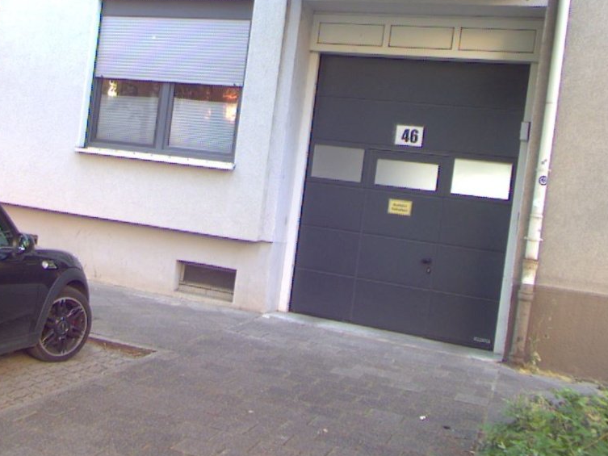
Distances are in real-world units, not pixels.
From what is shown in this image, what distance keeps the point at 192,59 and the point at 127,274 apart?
2.67 meters

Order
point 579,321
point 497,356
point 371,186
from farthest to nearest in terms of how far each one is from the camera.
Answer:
point 371,186, point 497,356, point 579,321

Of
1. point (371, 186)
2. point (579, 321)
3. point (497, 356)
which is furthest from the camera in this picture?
point (371, 186)

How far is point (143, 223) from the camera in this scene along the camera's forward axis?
9554mm

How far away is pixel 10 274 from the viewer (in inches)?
211

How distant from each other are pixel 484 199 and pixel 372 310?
172 centimetres

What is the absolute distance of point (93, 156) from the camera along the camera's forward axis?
970cm

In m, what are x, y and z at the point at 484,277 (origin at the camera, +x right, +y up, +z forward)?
(1.94, -0.51, 9.12)

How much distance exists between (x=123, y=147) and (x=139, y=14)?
5.25ft

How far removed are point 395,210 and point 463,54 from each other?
1.82 m

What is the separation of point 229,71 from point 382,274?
2.88 meters

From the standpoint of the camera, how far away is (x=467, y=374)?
25.3 ft

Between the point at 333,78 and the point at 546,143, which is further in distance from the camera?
the point at 333,78

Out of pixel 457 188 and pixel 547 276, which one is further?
pixel 457 188

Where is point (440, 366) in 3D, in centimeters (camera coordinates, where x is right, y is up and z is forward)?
(127, -127, 792)

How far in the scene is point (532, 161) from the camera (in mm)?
8385

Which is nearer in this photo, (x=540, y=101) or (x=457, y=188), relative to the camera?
(x=540, y=101)

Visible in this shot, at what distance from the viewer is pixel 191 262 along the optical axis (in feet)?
31.1

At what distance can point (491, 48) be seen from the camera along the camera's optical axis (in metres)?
9.00

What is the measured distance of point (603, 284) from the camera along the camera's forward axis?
8.21 metres

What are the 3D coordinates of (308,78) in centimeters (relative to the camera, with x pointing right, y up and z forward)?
(5, 172, 962)

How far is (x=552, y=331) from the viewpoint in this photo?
8239 mm

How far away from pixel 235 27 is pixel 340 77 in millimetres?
1374
